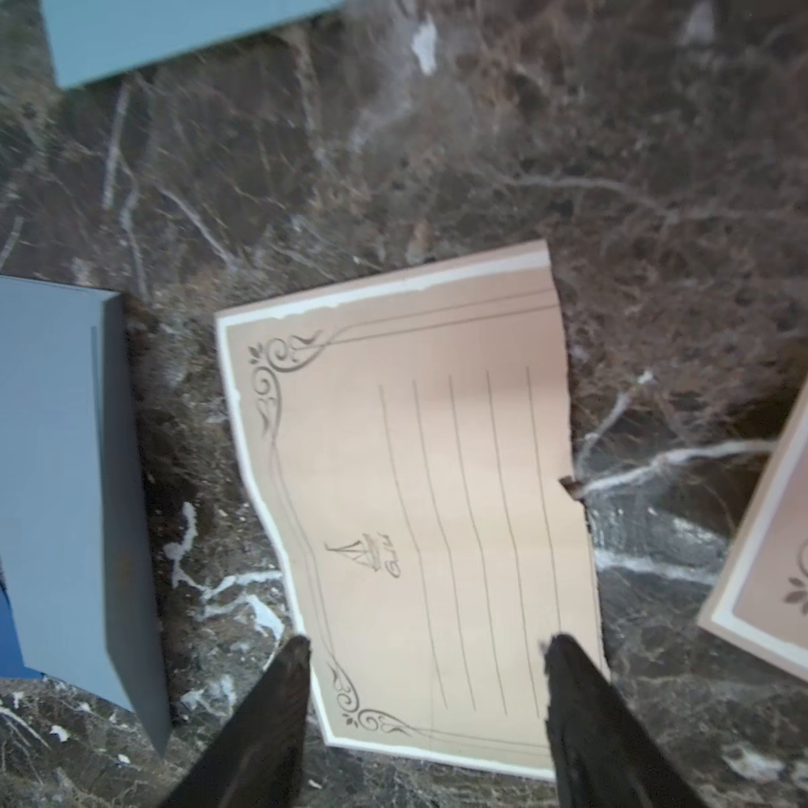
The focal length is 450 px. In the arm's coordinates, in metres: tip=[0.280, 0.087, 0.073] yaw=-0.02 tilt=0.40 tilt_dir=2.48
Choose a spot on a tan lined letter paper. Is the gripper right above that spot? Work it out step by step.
Tan lined letter paper: at (415, 503)
Spot straight below the gripper: (489, 521)
Error right in the picture ~ -0.027 m
Error up in the picture ~ 0.002 m
Picture right, in the arm's axes = (cos(yaw), sin(yaw)) = (cos(-0.02), sin(-0.02)) = (1.000, -0.020)
Picture up, in the arm's axes = (-sin(yaw), cos(yaw)) = (0.020, 1.000)
Move = error right * picture right + error up * picture up = -0.027 * (1.000, -0.020) + 0.002 * (0.020, 1.000) = (-0.027, 0.003) m
New position = tip + move = (0.280, 0.087) + (-0.027, 0.003) = (0.253, 0.090) m
Length of the move = sqrt((-0.027)**2 + 0.003**2) = 0.027 m
Lined up (within 0.02 m)? 0.027 >= 0.02, so no
